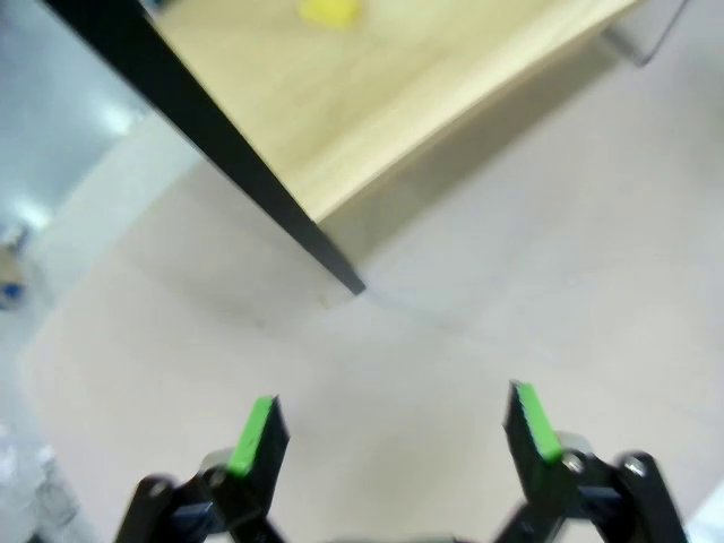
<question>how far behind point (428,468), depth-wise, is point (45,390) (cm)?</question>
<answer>4.8 centimeters farther.</answer>
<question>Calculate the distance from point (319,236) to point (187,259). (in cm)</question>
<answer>About 22.2 centimeters apart.</answer>
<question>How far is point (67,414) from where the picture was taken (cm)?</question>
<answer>Somewhere near 34.4 centimeters.</answer>
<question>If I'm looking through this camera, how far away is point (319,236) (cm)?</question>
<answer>Roughly 18.4 centimeters from the viewpoint.</answer>
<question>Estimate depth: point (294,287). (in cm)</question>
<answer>It's 33.8 centimeters away.</answer>
